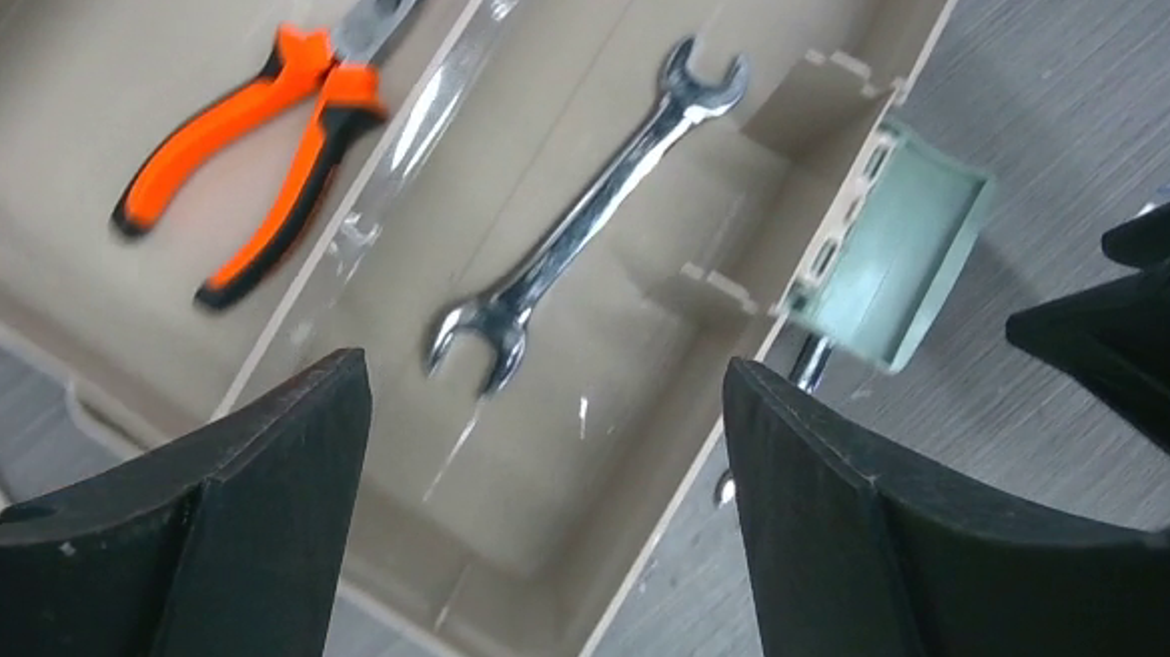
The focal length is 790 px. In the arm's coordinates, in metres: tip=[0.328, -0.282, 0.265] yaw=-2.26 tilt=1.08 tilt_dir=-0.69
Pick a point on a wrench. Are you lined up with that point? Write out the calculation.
Wrench: pixel (499, 315)
Where the gripper would land if lowered straight down: (545, 413)
Error right in the picture ~ -0.023 m
Error up in the picture ~ 0.046 m
Picture right, in the arm's axes = (cos(yaw), sin(yaw)) = (cos(-2.26), sin(-2.26)) = (-0.636, -0.772)
Picture up, in the arm's axes = (-sin(yaw), cos(yaw)) = (0.772, -0.636)
Move = error right * picture right + error up * picture up = -0.023 * (-0.636, -0.772) + 0.046 * (0.772, -0.636) = (0.050, -0.011) m
New position = tip + move = (0.328, -0.282) + (0.050, -0.011) = (0.378, -0.293) m
Distance to move = sqrt(0.050**2 + (-0.011)**2) = 0.051 m
Lined up (within 0.02 m)? 0.051 >= 0.02, so no
